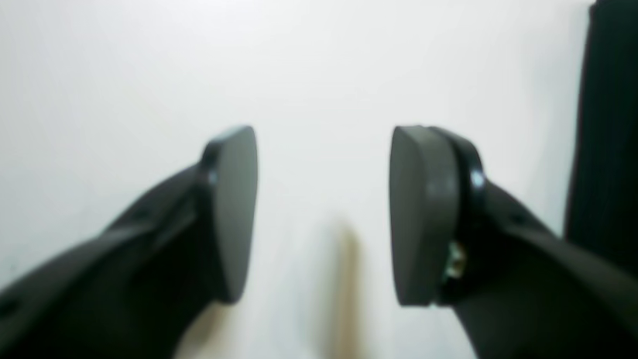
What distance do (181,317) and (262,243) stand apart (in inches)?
2.91

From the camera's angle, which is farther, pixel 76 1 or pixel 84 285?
pixel 76 1

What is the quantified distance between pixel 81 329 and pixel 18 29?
0.406 ft

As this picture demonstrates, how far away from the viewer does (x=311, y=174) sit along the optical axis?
168mm

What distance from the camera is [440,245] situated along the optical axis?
3.50 inches

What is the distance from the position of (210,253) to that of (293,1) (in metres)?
0.110

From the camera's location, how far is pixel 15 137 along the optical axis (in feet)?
0.464

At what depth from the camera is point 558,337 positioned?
67 millimetres

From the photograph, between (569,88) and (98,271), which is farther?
(569,88)

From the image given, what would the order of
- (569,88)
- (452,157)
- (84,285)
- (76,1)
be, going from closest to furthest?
(84,285), (452,157), (76,1), (569,88)

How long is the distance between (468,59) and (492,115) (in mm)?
28

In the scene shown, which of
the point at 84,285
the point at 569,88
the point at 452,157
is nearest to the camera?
the point at 84,285

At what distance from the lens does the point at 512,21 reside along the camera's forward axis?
188 millimetres

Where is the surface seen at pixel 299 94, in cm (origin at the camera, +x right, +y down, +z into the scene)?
(-0.8, -3.3, 16.5)

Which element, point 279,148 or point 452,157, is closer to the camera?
point 452,157

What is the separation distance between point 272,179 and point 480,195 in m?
0.094

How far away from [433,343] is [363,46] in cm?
13.3

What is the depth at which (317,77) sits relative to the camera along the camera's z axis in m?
0.167

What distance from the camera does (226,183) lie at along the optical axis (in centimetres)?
9.5

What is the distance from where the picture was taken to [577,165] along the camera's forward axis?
20.2cm

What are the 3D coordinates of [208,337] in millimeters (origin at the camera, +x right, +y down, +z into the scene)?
(-42, 60, 161)

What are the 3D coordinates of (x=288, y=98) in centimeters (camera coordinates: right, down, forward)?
(-1.2, -3.1, 16.4)

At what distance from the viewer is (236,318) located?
163mm
